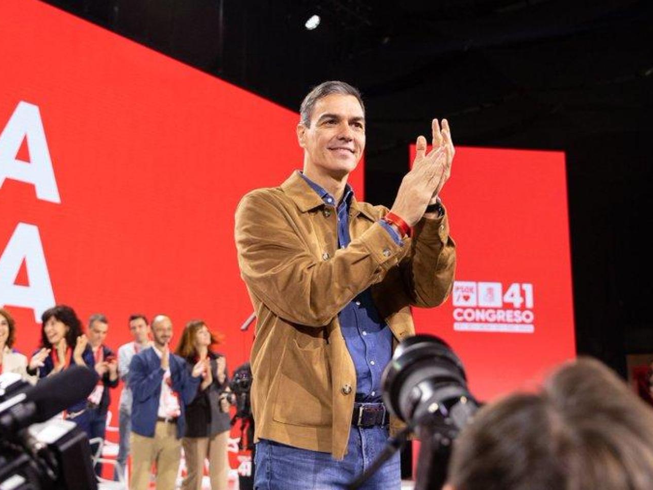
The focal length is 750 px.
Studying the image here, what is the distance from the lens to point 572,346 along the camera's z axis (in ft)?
27.7

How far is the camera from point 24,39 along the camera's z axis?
559cm

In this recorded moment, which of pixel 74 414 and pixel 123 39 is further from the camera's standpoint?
pixel 123 39

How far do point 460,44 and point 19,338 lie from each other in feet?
22.9

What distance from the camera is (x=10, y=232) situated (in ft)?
17.5

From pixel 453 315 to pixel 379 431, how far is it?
6902 millimetres

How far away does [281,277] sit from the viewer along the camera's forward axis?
142 centimetres

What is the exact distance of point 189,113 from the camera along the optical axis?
22.3 ft

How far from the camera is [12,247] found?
5348 millimetres

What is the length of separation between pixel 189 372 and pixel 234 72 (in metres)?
3.88

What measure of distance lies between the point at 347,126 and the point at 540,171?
7494mm

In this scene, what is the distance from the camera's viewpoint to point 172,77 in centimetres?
667

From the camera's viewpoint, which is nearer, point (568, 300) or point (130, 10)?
point (130, 10)

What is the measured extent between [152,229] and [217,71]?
2.50m

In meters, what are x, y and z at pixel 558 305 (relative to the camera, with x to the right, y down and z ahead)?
(2.65, 0.69, 8.54)

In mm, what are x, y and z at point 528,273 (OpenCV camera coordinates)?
(2306, 323, 8539)

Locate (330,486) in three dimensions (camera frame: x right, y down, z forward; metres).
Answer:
(0.01, 0.46, 1.43)

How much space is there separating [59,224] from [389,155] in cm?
632

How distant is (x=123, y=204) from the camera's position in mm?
6180

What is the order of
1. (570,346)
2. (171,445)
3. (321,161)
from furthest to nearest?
(570,346), (171,445), (321,161)

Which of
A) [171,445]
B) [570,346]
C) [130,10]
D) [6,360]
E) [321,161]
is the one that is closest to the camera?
[321,161]

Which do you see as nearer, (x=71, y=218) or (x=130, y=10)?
(x=71, y=218)

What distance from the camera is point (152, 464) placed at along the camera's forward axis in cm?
573
